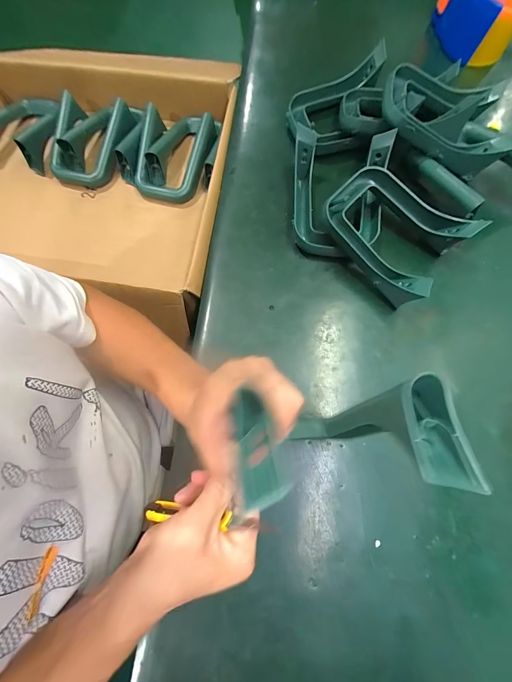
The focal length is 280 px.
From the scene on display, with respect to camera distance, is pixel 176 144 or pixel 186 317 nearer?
pixel 186 317

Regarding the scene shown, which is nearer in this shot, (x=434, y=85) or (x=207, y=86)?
(x=434, y=85)

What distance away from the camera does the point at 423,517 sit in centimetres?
28.9

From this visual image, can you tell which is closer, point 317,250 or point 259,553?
point 259,553

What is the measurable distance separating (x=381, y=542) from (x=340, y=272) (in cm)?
31.0

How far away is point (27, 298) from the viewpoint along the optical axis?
8.91 inches

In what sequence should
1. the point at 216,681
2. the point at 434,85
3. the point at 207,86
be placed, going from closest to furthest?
1. the point at 216,681
2. the point at 434,85
3. the point at 207,86

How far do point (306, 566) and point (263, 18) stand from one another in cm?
85.5

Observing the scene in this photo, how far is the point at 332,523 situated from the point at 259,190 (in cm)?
43.9

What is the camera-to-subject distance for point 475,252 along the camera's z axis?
0.386 metres

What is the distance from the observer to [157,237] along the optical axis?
0.477 meters

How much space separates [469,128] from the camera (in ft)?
1.278

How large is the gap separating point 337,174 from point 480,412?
14.81 inches

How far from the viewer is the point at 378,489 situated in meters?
0.301

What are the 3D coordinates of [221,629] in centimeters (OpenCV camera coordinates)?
(-3.4, 28.4, 27.8)

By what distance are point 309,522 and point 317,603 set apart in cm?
7.1

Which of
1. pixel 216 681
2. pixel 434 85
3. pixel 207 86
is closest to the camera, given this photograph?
pixel 216 681

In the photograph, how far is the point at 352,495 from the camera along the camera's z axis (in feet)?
0.992

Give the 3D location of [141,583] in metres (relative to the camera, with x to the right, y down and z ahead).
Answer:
(-0.081, 0.171, 0.199)

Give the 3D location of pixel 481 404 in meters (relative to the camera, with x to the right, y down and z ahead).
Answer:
(0.261, 0.073, 0.327)

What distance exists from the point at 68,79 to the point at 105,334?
525 mm

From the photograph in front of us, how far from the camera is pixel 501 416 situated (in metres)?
0.322

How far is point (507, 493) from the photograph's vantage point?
0.296m
